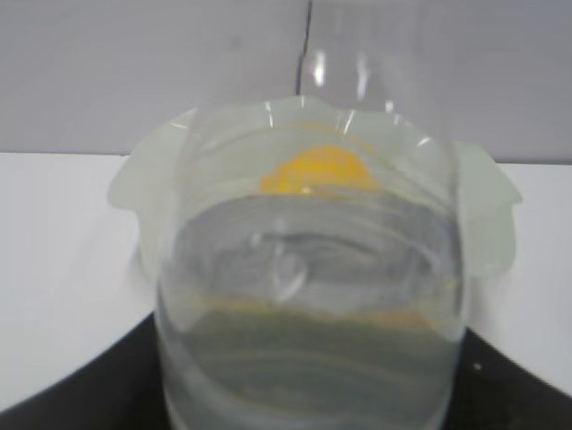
By my estimate, the surface at x=81, y=402 is 2.8 inches from the camera.
The distance between the lens and the surface at x=564, y=273 is 10.4 inches.
The surface at x=120, y=36 and the surface at x=541, y=115 differ in depth, and the closer of them is the surface at x=120, y=36.
The distance from the surface at x=564, y=273 to the surface at x=81, y=402 is 10.8 inches.
The distance from the camera to the surface at x=486, y=105 is 14.2 inches.
Measured in 3D, the distance from the surface at x=552, y=100 to the surface at x=486, y=105 is 2.0 inches.
The distance between the lens and the surface at x=421, y=33 is 12.8 inches.
distance from the surface at x=120, y=36 to the surface at x=541, y=115 is roughly 12.9 inches
